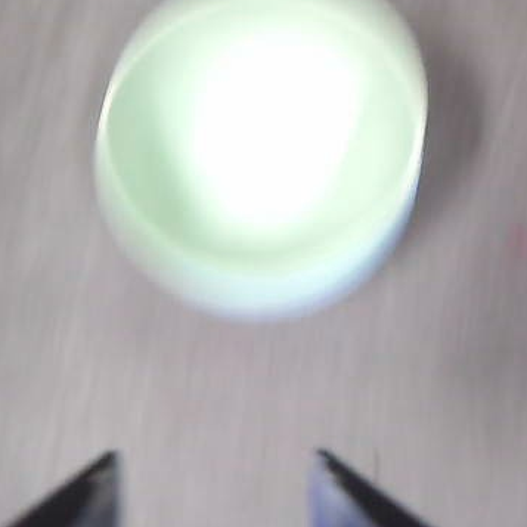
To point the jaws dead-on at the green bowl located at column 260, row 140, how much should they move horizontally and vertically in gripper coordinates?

0.022 meters to the right and 0.044 meters up

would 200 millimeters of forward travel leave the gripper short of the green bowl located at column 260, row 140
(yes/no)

yes

